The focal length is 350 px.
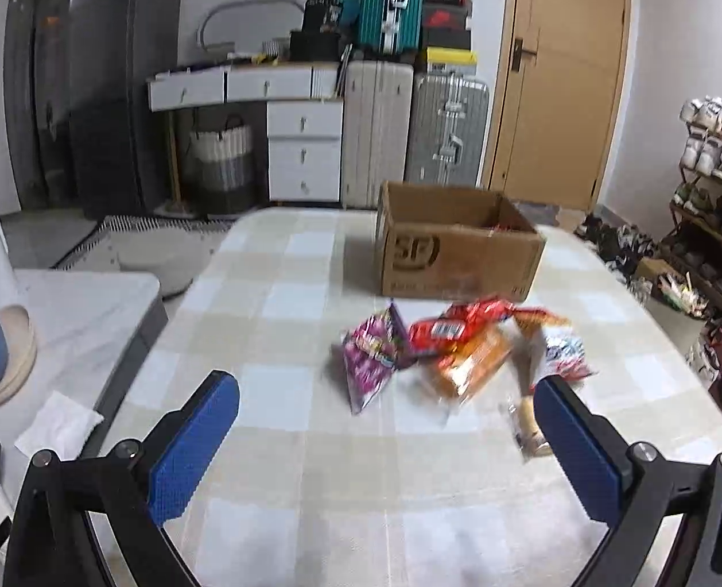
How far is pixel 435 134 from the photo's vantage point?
1.931 metres

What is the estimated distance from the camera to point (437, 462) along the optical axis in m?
0.304

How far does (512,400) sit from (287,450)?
24.8 centimetres

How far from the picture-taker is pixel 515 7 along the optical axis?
187.2 cm

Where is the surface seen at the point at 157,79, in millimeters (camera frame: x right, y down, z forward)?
(-1230, -1223, 1542)

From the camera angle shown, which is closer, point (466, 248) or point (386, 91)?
point (466, 248)

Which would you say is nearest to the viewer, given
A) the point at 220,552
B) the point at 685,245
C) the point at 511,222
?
the point at 220,552

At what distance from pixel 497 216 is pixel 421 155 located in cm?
156.8

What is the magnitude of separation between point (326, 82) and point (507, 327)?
5.983 feet

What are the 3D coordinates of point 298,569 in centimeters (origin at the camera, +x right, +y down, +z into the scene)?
(-5.4, 22.0, 21.5)

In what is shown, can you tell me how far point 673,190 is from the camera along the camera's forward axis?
1.879 metres

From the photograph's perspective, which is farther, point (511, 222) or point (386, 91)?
point (386, 91)

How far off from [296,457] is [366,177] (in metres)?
1.999

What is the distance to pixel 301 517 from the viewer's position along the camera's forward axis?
0.836ft

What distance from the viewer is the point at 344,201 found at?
2192 mm

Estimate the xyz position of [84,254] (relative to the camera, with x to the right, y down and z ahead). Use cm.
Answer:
(-165.8, -19.9, 161.8)

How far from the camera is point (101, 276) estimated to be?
0.718 metres

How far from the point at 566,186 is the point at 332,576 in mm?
3393

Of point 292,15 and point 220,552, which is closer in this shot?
point 220,552

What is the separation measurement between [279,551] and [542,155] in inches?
125.46

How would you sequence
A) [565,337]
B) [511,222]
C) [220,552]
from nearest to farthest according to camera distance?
1. [220,552]
2. [565,337]
3. [511,222]

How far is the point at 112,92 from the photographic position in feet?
4.938

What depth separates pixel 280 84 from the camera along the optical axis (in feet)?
5.642
